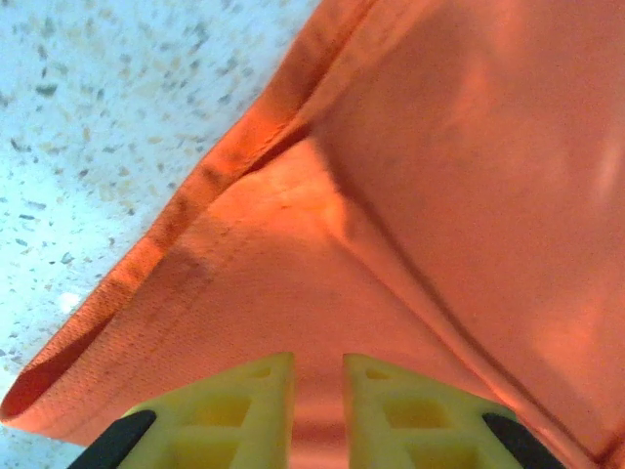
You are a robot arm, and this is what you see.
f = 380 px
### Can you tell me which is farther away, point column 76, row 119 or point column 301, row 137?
Point column 301, row 137.

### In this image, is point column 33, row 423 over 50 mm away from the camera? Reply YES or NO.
YES.

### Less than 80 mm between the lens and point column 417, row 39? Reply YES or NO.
NO.

